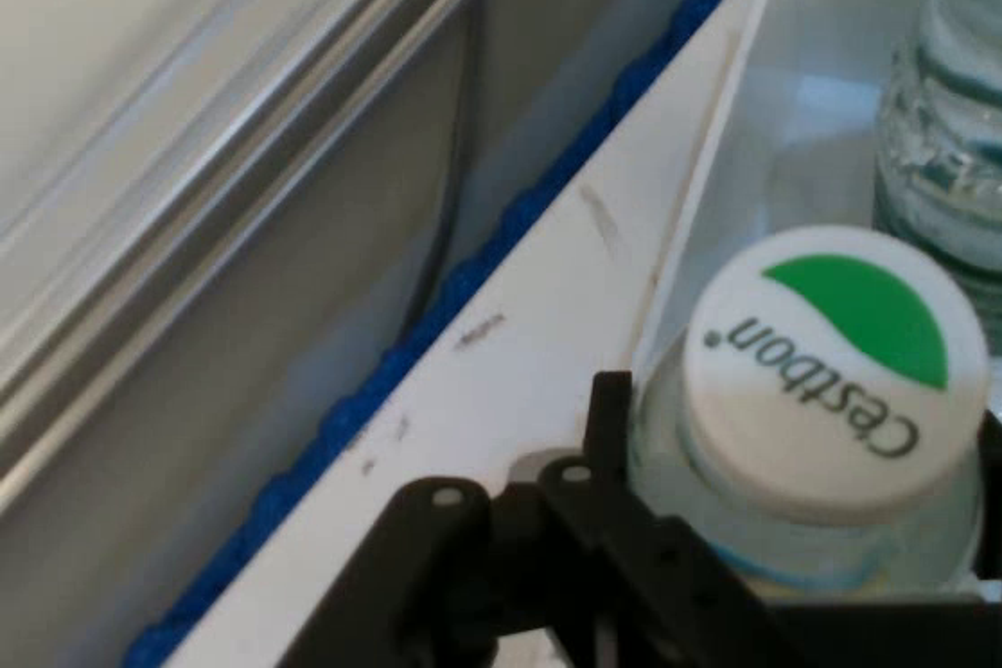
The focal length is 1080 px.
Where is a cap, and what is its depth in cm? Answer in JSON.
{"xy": [835, 361], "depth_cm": 13.5}
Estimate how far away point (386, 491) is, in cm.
34.3
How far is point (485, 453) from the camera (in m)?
0.34
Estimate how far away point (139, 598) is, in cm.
62.2
